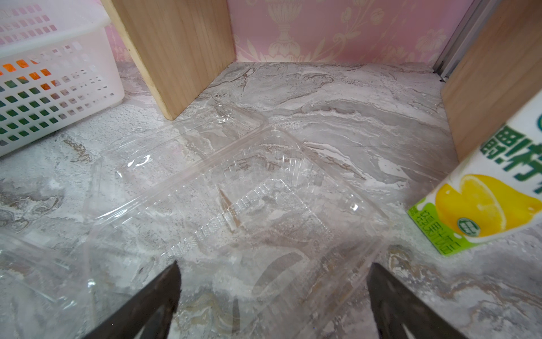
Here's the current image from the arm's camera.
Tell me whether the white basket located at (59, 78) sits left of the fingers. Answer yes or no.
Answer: yes
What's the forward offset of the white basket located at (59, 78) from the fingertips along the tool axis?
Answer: 0.19 meters
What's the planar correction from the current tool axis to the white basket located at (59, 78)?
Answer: 0.26 meters left, then 0.07 meters up
